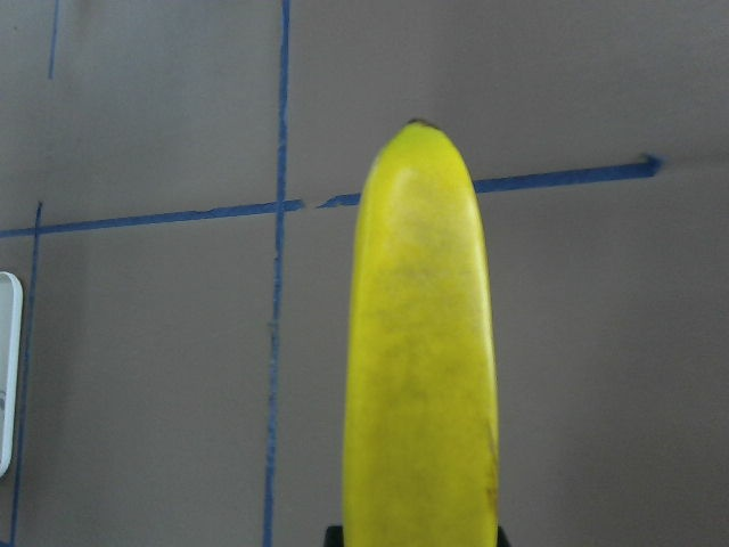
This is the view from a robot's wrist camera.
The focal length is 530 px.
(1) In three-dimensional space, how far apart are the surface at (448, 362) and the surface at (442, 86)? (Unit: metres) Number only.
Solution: 0.352
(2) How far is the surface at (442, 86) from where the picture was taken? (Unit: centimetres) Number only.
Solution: 42.0
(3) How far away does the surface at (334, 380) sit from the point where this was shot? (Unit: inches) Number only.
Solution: 17.4
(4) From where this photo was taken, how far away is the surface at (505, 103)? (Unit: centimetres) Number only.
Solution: 39.4
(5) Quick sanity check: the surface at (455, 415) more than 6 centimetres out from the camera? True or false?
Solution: True.
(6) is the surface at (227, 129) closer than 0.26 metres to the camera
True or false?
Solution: False.
